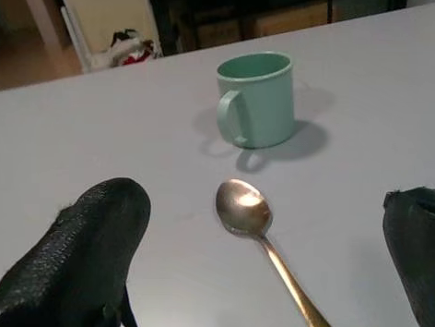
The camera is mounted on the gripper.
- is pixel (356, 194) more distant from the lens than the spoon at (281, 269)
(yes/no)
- yes
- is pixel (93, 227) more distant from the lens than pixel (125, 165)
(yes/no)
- no
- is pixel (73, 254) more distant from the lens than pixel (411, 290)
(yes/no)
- no
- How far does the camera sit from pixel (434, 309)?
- 0.077 m
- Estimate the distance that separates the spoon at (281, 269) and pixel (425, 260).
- 0.178 m
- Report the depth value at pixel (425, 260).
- 0.080 m
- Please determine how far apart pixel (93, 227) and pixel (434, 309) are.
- 0.073 m
